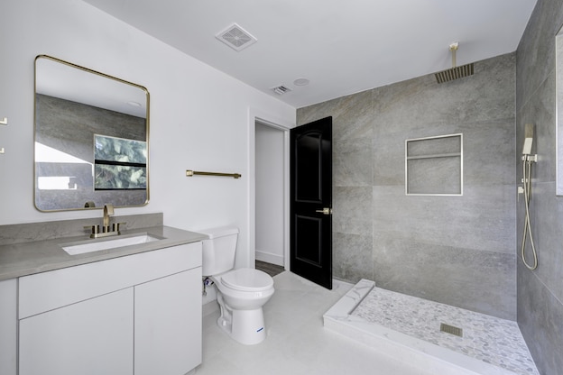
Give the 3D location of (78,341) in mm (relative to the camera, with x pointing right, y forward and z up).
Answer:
(-884, 1047, -667)

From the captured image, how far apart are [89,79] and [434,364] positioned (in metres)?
2.90

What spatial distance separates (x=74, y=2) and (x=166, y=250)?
1.62 metres

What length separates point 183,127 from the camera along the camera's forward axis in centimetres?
204

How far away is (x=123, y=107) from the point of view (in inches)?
66.5

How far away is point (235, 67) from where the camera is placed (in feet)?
7.47

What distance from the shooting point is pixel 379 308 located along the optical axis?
231 cm

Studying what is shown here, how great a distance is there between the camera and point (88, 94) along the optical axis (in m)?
1.54

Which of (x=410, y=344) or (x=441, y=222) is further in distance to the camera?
(x=441, y=222)

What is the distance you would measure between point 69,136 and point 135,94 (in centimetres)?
53

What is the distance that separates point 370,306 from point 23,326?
7.86ft

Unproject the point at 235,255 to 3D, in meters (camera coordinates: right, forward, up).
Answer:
(-0.47, 2.49, -0.70)

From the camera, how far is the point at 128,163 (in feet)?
5.57

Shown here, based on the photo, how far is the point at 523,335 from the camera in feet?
6.08

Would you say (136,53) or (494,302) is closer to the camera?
(136,53)

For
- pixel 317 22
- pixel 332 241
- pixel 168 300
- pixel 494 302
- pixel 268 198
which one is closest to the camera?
pixel 168 300

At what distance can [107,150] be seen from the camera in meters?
1.61

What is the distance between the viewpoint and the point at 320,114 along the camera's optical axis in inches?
127

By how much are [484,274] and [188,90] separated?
10.1 ft

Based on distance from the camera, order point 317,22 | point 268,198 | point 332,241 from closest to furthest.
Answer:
point 317,22, point 332,241, point 268,198

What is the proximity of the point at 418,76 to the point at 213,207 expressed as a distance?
2.45 meters

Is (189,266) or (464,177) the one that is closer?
(189,266)

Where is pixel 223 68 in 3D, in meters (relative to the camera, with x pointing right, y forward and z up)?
(-0.56, 2.31, 1.14)
